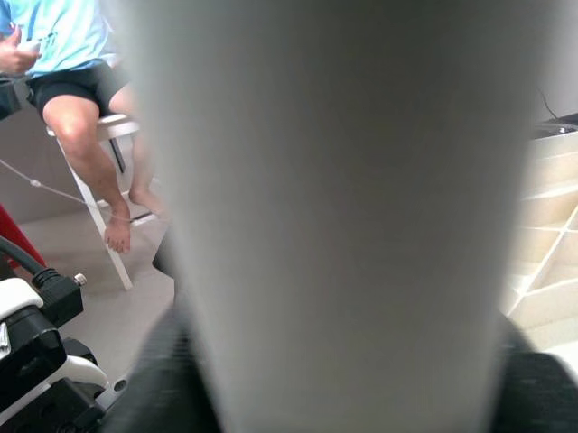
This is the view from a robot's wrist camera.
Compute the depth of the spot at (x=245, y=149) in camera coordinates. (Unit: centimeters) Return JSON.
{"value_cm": 4.7}
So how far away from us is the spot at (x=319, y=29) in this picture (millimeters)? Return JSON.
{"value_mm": 40}
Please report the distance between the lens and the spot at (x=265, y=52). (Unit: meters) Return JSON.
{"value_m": 0.043}
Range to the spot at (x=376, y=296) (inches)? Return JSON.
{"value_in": 2.0}
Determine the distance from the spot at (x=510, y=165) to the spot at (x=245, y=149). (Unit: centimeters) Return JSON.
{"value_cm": 3.4}
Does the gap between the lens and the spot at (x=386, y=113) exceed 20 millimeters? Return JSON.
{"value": true}
